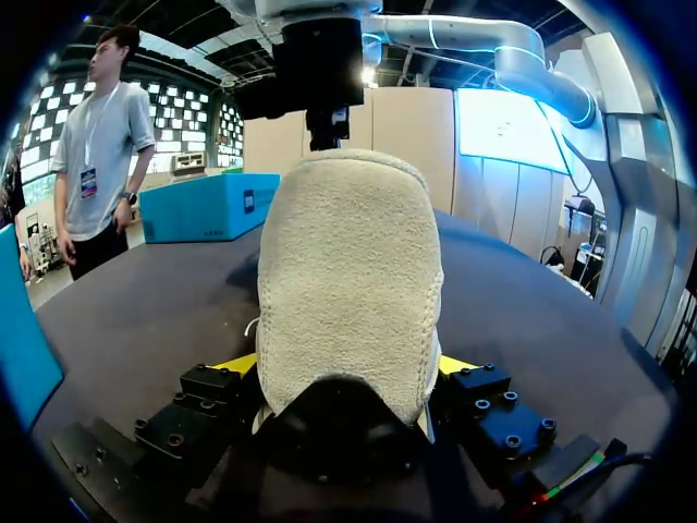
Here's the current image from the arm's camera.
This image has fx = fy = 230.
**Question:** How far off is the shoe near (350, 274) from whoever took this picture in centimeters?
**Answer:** I'd estimate 8.5 centimeters.

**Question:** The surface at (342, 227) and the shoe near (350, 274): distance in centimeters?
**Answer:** About 1.8 centimeters.

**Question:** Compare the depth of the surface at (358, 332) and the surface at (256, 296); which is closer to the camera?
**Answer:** The surface at (358, 332) is in front.

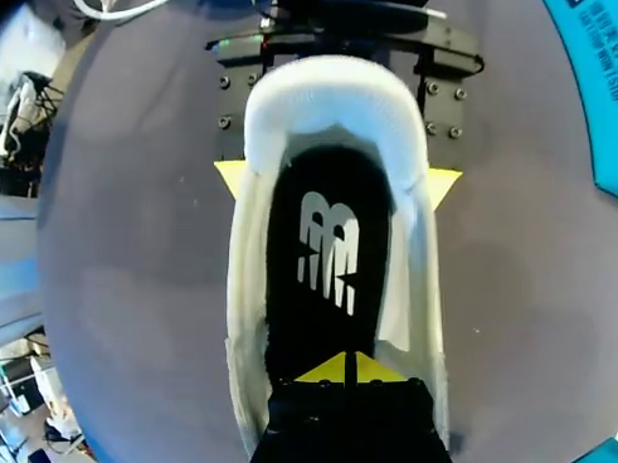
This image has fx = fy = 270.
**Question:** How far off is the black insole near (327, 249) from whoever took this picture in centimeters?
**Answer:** I'd estimate 12.5 centimeters.

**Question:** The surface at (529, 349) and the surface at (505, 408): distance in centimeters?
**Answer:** About 6.2 centimeters.

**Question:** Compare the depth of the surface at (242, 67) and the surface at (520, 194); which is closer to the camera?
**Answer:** The surface at (242, 67) is in front.

